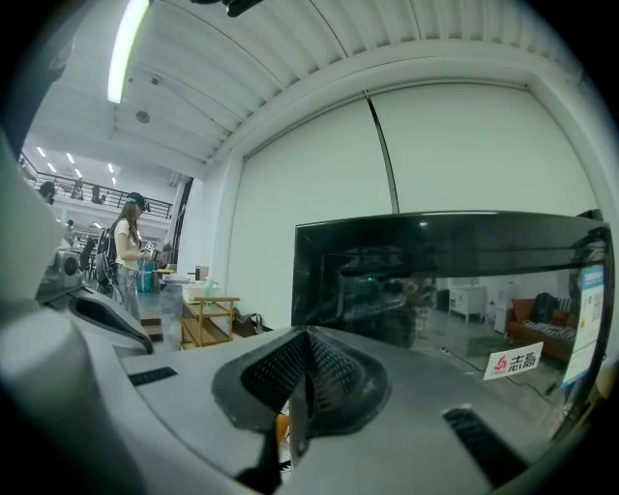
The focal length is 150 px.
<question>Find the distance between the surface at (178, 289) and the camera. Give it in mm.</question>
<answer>1123 millimeters</answer>
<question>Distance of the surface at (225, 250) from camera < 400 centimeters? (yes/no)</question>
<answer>yes</answer>
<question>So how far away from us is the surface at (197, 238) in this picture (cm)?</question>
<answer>181.8 centimeters</answer>
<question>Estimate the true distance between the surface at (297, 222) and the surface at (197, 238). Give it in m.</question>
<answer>1.694 meters</answer>
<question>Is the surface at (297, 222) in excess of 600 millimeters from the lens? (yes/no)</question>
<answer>yes</answer>
